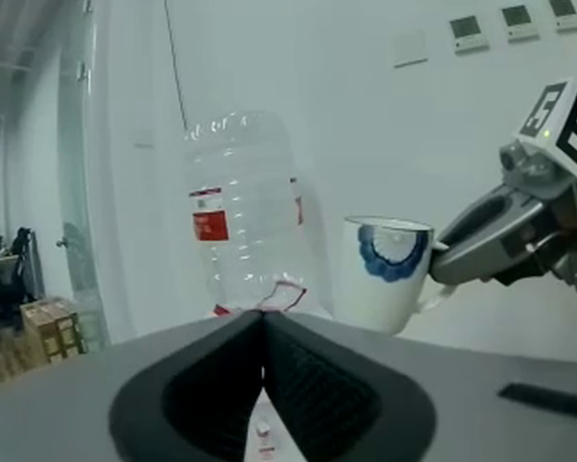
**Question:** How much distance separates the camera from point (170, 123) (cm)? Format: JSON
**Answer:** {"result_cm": 93.4}

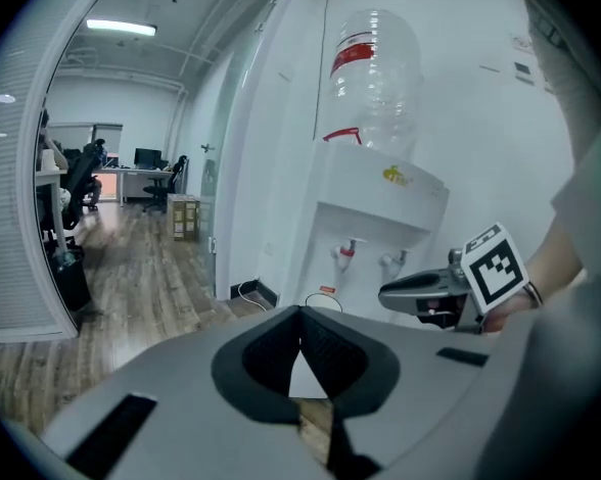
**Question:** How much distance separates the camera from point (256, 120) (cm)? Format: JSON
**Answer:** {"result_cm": 65.1}

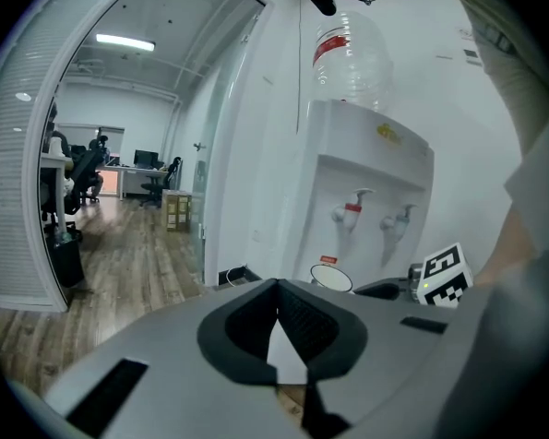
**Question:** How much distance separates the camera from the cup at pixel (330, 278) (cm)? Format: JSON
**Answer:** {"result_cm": 23.9}

